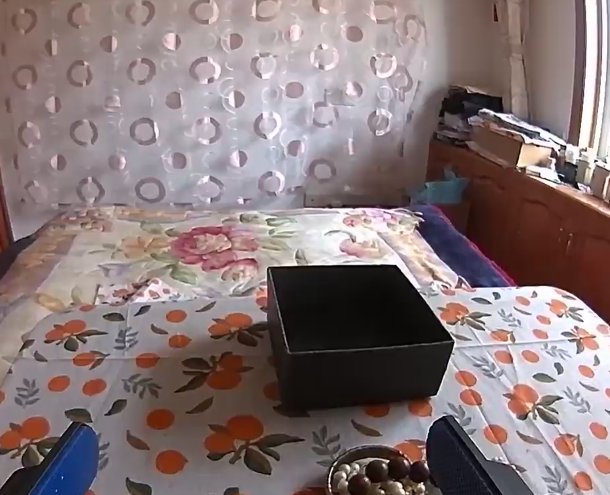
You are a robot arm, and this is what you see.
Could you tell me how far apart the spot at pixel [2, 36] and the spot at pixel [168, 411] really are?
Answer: It's about 2.283 m.
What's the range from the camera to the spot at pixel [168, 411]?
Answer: The camera is 0.272 m from the spot at pixel [168, 411].
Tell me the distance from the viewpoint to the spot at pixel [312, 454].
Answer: About 0.248 m.
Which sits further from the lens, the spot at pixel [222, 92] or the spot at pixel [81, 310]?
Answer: It would be the spot at pixel [222, 92].
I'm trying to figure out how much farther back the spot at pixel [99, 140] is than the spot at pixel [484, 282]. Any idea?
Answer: 0.777 m more distance.
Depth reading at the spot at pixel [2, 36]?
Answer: Around 1.492 m.
